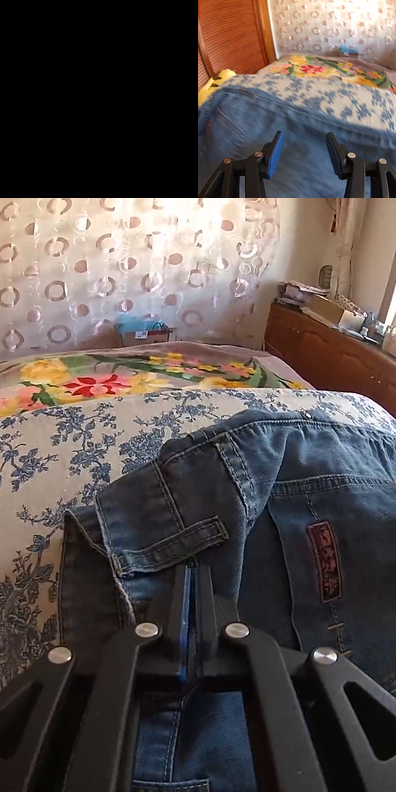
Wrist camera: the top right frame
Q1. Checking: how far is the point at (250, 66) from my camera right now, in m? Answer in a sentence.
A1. The camera is separated from the point at (250, 66) by 1.076 m.

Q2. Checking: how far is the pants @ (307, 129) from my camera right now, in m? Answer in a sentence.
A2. The camera is separated from the pants @ (307, 129) by 0.156 m.

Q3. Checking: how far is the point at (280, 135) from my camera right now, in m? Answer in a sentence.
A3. The camera is separated from the point at (280, 135) by 0.103 m.

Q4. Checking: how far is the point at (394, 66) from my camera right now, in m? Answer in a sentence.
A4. The camera is separated from the point at (394, 66) by 1.278 m.

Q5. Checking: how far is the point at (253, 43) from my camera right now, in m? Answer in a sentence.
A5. The camera is separated from the point at (253, 43) by 1.023 m.

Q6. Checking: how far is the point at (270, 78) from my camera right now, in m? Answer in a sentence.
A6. The camera is separated from the point at (270, 78) by 0.363 m.

